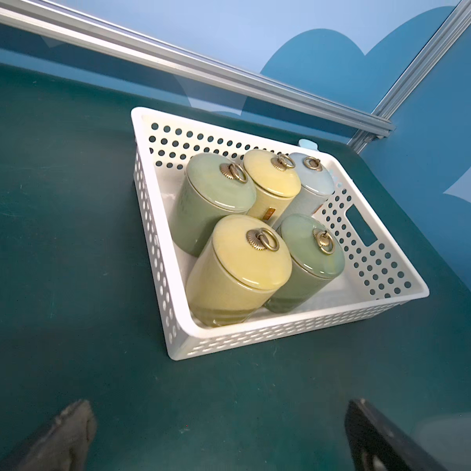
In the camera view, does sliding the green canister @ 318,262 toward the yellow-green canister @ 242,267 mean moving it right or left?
left
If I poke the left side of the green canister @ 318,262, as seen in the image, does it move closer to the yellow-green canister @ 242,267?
no
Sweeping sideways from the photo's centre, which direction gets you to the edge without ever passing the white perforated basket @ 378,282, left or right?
left
